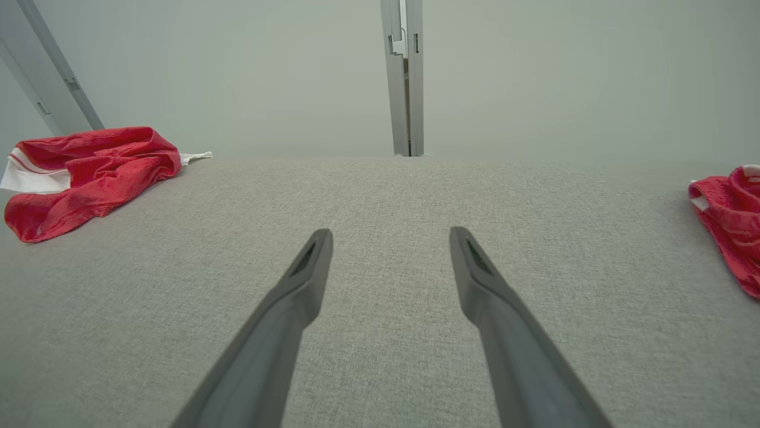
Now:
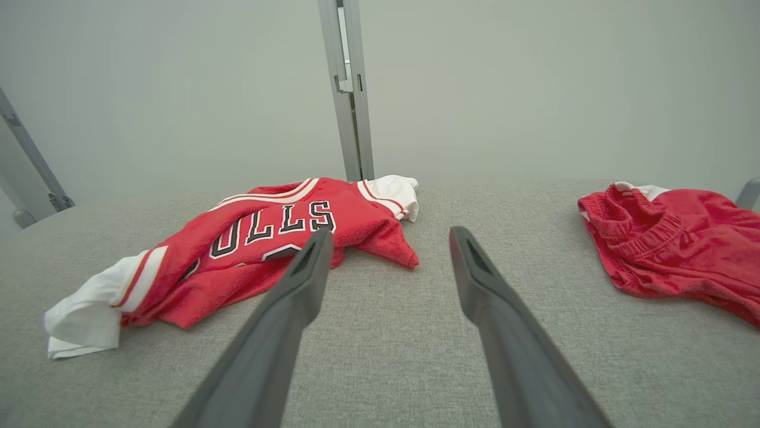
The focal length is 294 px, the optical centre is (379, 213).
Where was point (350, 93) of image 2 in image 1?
[404, 57]
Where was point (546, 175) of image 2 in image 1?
[622, 155]
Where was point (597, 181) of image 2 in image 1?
[698, 164]
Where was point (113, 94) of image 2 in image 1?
[164, 58]
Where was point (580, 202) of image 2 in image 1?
[695, 187]
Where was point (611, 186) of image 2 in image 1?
[738, 170]
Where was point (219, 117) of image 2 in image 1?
[266, 82]
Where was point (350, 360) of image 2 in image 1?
[425, 357]
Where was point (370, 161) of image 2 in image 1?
[421, 133]
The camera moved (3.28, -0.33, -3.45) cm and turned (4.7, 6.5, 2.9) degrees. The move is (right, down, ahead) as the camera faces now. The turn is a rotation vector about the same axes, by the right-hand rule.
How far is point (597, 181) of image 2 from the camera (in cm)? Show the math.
Match in image 1: (698, 164)
Lens distortion: too large to triangulate
Depth ≈ 44.2 cm
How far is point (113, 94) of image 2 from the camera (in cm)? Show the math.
Match in image 1: (164, 58)
Lens distortion: too large to triangulate
Depth ≈ 72.7 cm
